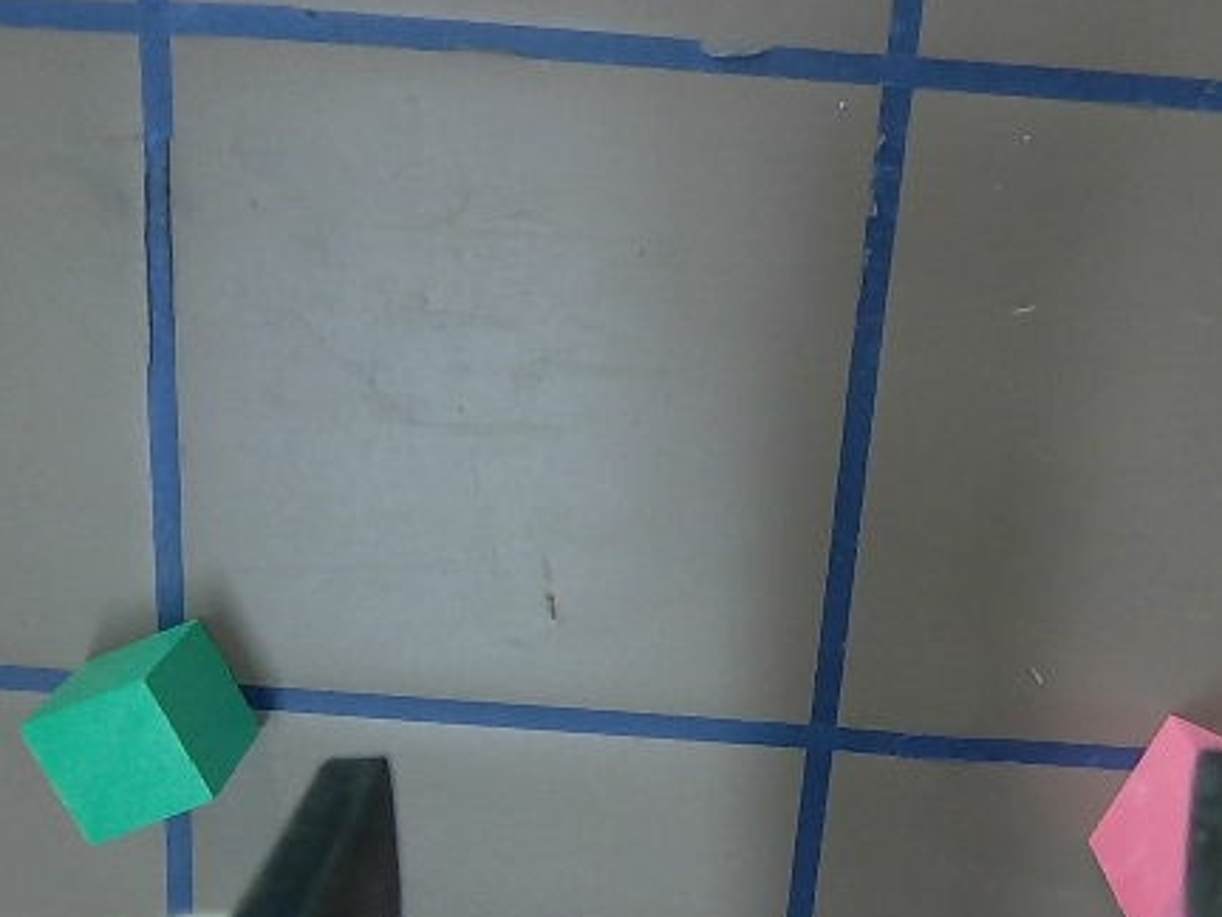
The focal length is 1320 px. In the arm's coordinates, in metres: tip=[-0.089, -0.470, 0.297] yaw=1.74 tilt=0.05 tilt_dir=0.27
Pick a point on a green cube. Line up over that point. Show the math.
Green cube: pixel (142, 737)
Spot straight below the gripper: (744, 344)
Gap right in the picture ≈ -0.200 m
Gap up in the picture ≈ -0.120 m
Picture right, in the arm's axes = (cos(yaw), sin(yaw)) = (cos(1.74), sin(1.74)) = (-0.168, 0.986)
Picture up, in the arm's axes = (-sin(yaw), cos(yaw)) = (-0.986, -0.168)
Move = gap right * picture right + gap up * picture up = -0.200 * (-0.168, 0.986) + (-0.120) * (-0.986, -0.168) = (0.152, -0.177) m
Goal = tip + move = (-0.089, -0.470) + (0.152, -0.177) = (0.063, -0.647) m
Distance to move = sqrt(0.152^2 + (-0.177)^2) = 0.233 m
Lined up to begin with (within 0.02 m)? 0.233 >= 0.02, so no
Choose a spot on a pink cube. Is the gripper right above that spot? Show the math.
Pink cube: pixel (1141, 836)
Spot straight below the gripper: (744, 344)
Gap right in the picture ≈ 0.136 m
Gap up in the picture ≈ -0.170 m
Picture right, in the arm's axes = (cos(yaw), sin(yaw)) = (cos(1.74), sin(1.74)) = (-0.168, 0.986)
Picture up, in the arm's axes = (-sin(yaw), cos(yaw)) = (-0.986, -0.168)
Move = gap right * picture right + gap up * picture up = 0.136 * (-0.168, 0.986) + (-0.170) * (-0.986, -0.168) = (0.145, 0.163) m
Goal = tip + move = (-0.089, -0.470) + (0.145, 0.163) = (0.056, -0.307) m
Distance to move = sqrt(0.145^2 + 0.163^2) = 0.218 m
Lined up (within 0.02 m)? 0.218 >= 0.02, so no
